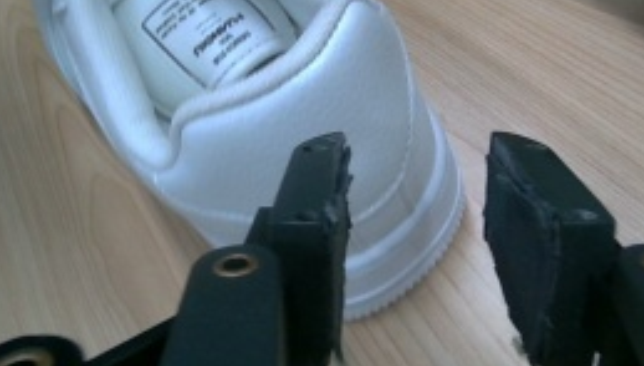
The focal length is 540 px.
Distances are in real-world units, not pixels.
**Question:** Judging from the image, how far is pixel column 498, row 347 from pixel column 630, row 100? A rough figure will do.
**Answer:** 10 cm

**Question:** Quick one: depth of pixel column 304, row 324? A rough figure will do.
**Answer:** 8 cm

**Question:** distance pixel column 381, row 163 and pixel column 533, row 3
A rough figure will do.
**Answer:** 14 cm

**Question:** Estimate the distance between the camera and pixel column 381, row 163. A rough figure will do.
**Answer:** 13 cm

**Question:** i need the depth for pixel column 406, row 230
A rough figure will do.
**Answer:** 16 cm

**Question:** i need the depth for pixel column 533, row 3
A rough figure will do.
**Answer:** 22 cm

